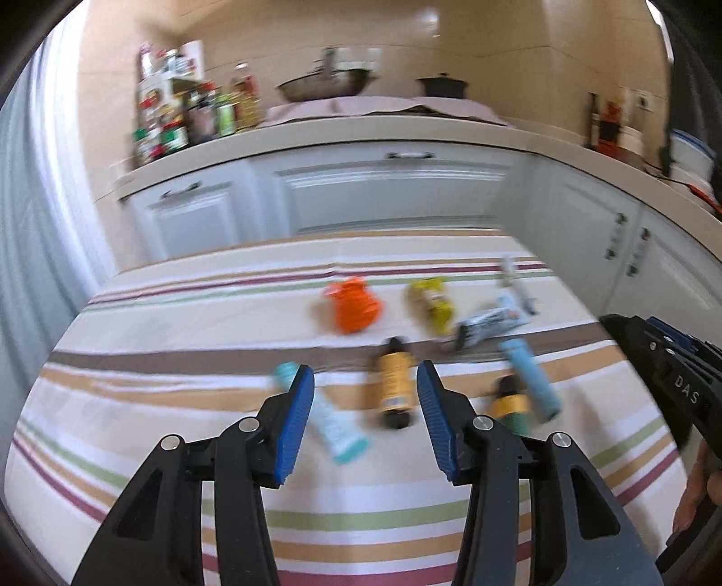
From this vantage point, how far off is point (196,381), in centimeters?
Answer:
20.4
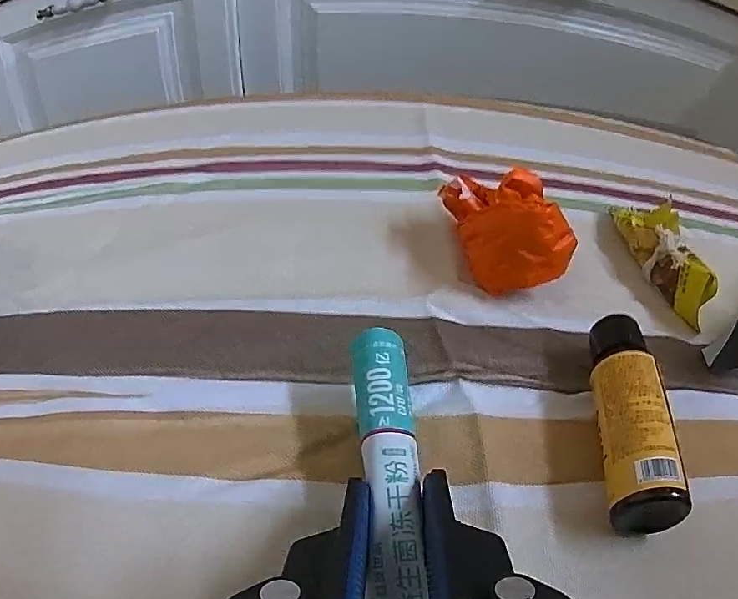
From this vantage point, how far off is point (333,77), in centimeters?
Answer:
62.5
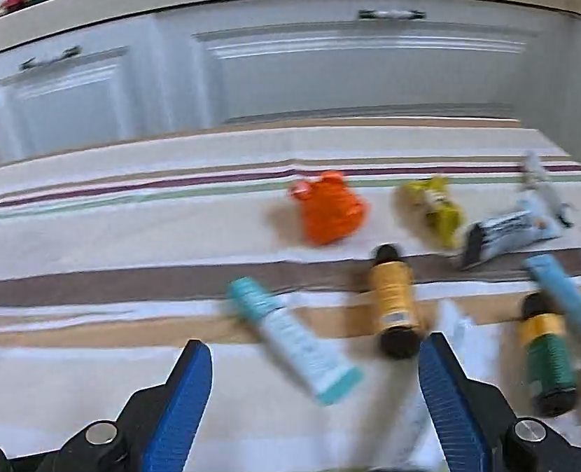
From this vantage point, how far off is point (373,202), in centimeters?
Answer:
32.7
